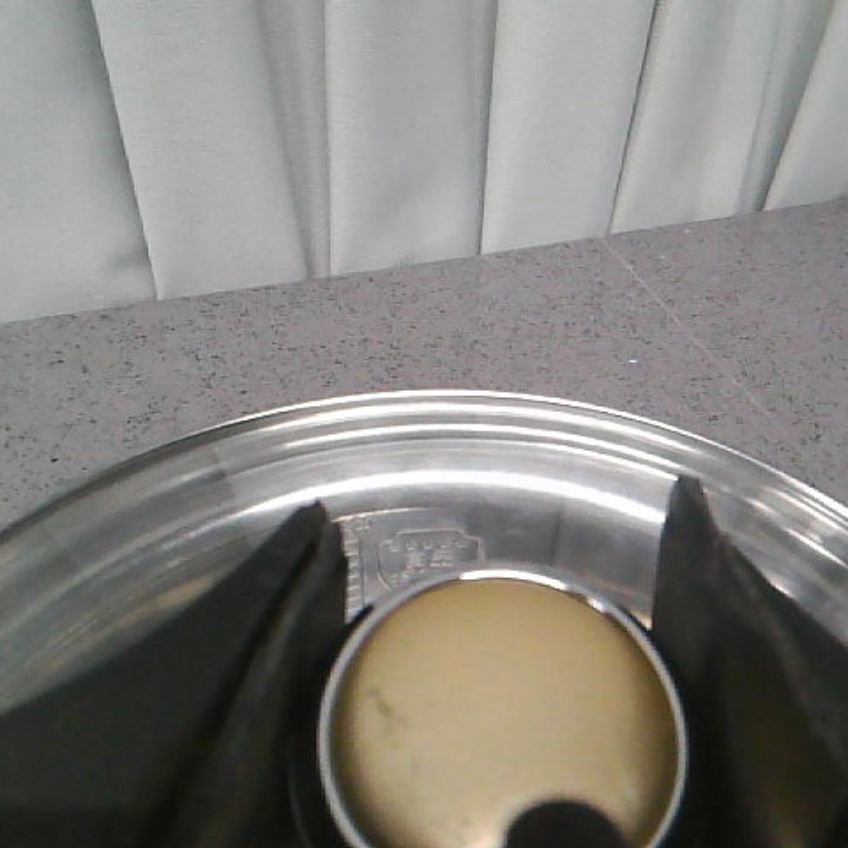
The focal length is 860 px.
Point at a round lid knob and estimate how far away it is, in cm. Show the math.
Location: (500, 705)
Edge pixels: (320, 706), (682, 706)
Apparent size = 682 − 320 = 362 px
Real size ≈ 4.0 cm
Distance = focal length × real size / apparent size = 860 × 4.0 / 362 = 9.5 cm
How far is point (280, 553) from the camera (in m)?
0.102
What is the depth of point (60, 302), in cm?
45.2
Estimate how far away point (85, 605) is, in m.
0.175
